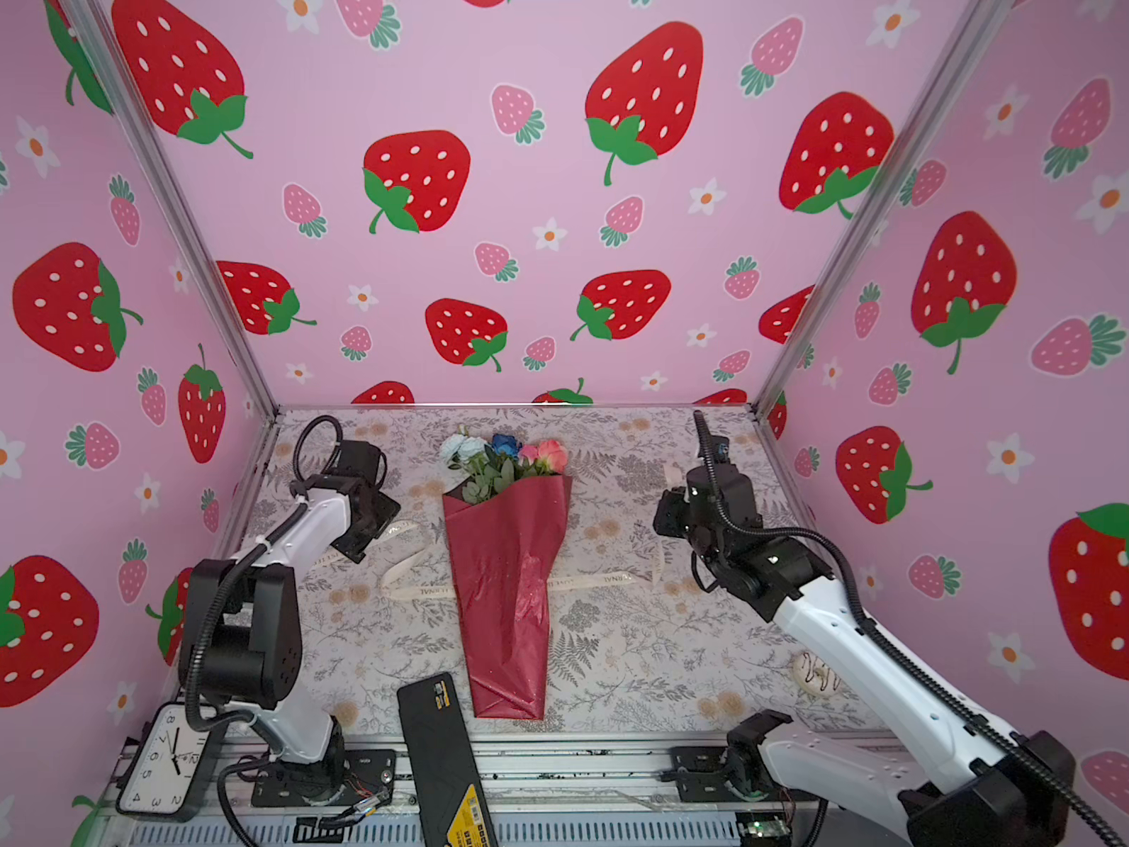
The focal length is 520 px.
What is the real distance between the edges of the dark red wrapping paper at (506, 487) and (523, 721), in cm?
40.0
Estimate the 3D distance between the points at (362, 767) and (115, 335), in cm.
73.3
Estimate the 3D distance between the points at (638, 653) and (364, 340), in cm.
83.5
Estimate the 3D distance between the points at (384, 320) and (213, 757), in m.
0.832
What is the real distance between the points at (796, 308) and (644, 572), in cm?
64.0
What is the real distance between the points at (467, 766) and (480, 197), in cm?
92.1
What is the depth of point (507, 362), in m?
1.194
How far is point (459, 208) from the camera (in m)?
0.931
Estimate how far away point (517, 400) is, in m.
1.272
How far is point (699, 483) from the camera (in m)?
0.582
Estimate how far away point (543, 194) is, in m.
0.911
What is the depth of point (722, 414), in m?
1.245
